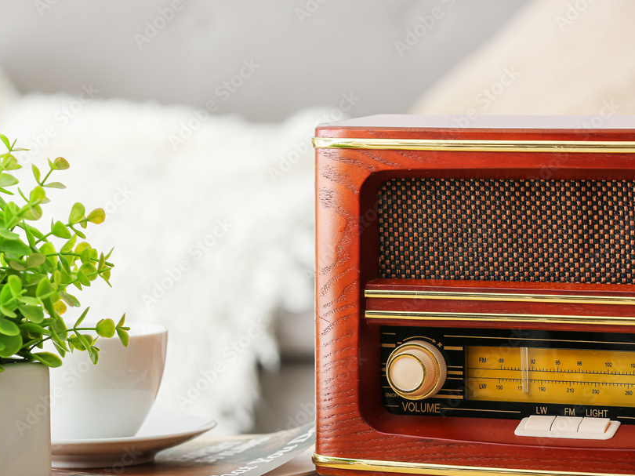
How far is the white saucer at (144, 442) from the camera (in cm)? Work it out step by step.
Edge pixels: (53, 466), (213, 420)
Physical size ≈ 9.5 cm
Size in the image = √((213 - 53)² + (466 - 420)²) = 166 px
Focal length ≈ 2180 px
Depth = focal length · physical size / size in the image = 2180 · 9.5 / 166 = 124.8 cm
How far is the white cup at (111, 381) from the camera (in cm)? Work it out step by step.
Edge pixels: (50, 374), (163, 374)
Physical size ≈ 6.5 cm
Size in the image = 163 - 50 = 113 px
Depth = focal length · physical size / size in the image = 2180 · 6.5 / 113 = 125.4 cm
